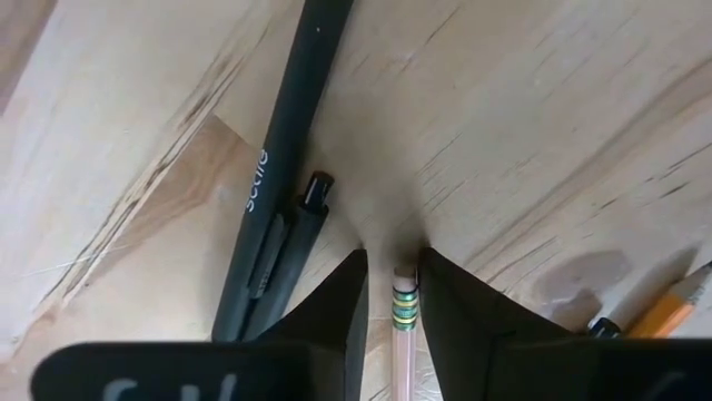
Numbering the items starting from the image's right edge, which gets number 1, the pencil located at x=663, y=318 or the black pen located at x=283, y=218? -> The pencil
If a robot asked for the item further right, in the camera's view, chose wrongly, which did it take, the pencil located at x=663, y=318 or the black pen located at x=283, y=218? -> The black pen
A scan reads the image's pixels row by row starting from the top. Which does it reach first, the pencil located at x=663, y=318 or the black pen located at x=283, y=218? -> The black pen
